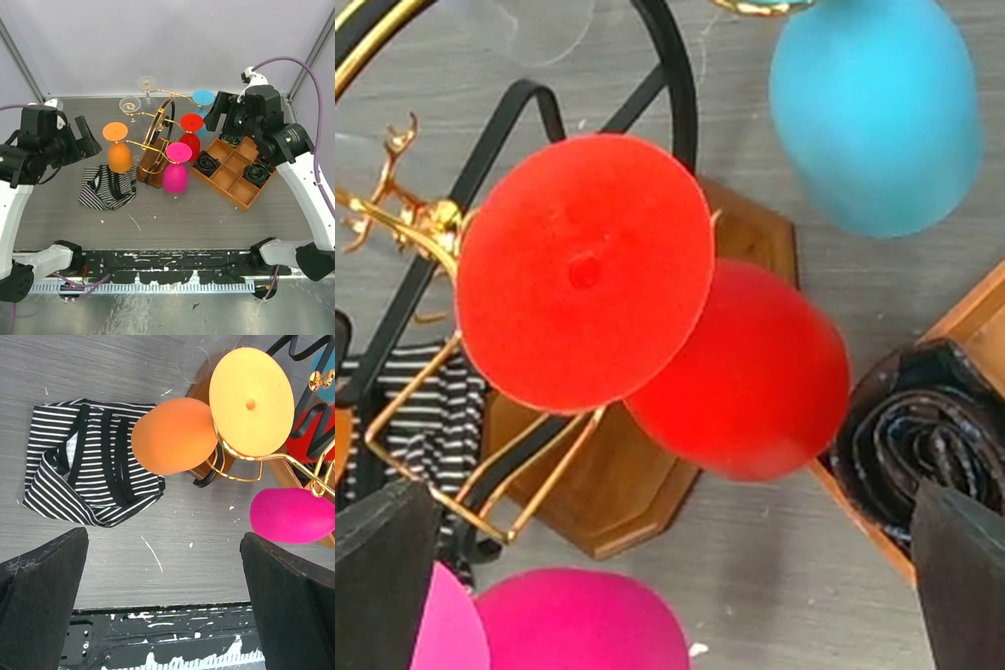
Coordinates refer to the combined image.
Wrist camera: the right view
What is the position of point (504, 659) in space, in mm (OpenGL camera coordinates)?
(-54, -105, -293)

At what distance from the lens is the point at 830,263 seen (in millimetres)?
501

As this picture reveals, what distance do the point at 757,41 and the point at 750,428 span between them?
30.5 centimetres

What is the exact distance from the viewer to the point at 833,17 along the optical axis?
1.017ft

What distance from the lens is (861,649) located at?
45.3 cm

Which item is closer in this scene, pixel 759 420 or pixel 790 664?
pixel 759 420

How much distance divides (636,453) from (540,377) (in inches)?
10.96

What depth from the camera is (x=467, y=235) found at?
255mm

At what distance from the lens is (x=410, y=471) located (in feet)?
1.794

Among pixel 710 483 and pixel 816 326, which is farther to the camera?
pixel 710 483

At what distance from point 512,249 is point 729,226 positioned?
10.73 inches

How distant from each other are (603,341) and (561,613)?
12.5 centimetres

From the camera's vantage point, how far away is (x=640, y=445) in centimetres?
51.1

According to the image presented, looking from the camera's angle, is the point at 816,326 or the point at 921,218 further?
the point at 921,218

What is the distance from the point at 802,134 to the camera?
34.4cm

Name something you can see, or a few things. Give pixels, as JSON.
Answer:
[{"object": "red glass", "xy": [744, 371]}, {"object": "blue glass", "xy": [876, 101]}]

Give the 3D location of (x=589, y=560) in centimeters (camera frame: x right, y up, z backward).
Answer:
(-4.6, -12.9, -51.8)

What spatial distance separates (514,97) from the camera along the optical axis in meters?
0.347
